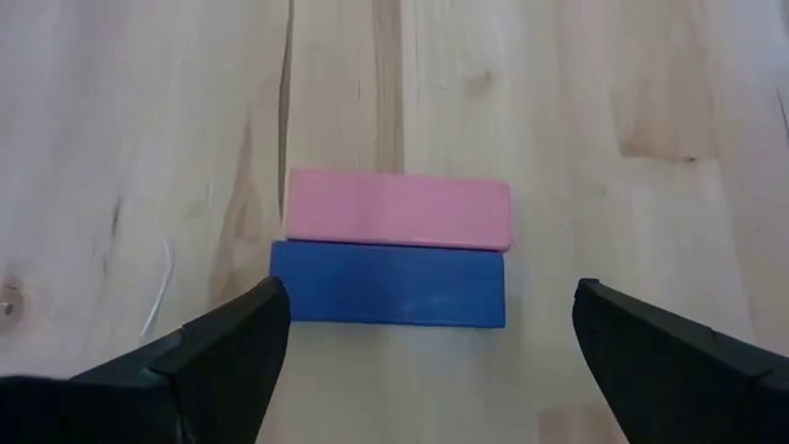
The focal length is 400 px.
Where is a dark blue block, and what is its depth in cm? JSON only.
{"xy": [367, 284], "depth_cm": 12.5}
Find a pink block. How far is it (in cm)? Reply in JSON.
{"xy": [349, 207], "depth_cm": 12.9}
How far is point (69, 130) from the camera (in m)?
0.140
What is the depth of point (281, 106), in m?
0.150
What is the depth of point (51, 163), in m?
0.137
